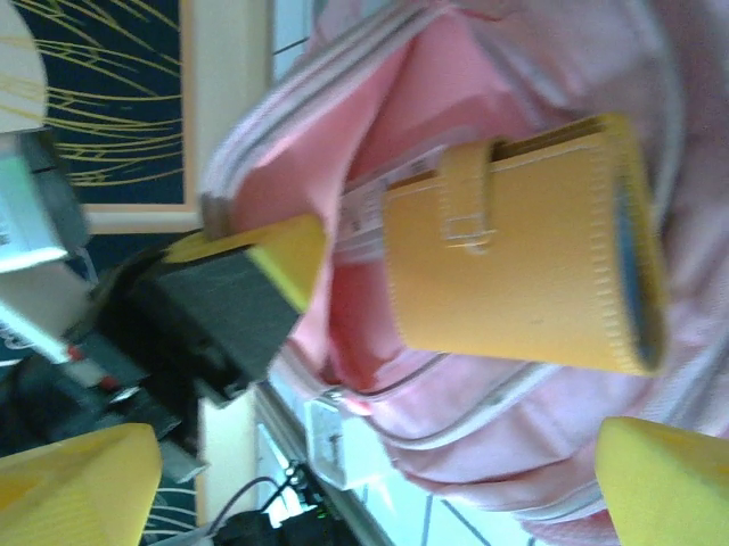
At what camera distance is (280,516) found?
1.858 feet

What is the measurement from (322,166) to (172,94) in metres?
0.545

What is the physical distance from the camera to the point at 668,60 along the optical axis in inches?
5.29

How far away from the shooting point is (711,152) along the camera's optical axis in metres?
0.132

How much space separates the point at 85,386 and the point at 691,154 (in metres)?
0.216

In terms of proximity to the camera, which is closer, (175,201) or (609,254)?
(609,254)

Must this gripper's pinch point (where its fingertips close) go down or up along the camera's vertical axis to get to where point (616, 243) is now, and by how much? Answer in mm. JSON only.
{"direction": "up", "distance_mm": 44}

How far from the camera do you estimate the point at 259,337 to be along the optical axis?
0.180 meters

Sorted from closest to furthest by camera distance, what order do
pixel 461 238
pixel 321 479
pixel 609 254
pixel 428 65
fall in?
pixel 609 254, pixel 461 238, pixel 428 65, pixel 321 479

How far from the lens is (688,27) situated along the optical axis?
0.431 feet

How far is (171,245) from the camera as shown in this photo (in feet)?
0.664

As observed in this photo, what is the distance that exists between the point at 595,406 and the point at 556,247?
0.272ft

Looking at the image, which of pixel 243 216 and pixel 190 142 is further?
pixel 190 142

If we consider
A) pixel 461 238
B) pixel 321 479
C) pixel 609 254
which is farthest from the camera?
pixel 321 479

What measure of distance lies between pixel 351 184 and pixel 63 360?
15.3 cm

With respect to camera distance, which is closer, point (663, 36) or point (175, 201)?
point (663, 36)

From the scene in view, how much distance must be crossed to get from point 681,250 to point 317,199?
0.136 m

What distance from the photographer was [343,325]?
0.876ft

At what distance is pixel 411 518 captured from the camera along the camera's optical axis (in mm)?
416

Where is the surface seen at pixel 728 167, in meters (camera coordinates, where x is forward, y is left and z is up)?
(0.130, -0.107, 0.032)

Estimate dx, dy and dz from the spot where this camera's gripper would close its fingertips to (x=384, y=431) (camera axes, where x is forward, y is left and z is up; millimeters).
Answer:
(173, -10, -57)

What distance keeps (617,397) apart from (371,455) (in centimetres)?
32.5

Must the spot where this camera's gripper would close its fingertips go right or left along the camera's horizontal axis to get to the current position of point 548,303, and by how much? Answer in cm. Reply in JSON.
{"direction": "right", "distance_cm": 5.4}

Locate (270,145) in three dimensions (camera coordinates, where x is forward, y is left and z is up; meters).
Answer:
(0.176, 0.037, 0.052)

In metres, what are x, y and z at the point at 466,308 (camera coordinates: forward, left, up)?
(0.165, -0.038, -0.011)

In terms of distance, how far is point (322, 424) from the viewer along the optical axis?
492mm

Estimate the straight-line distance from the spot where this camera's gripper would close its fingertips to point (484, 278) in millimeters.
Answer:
81
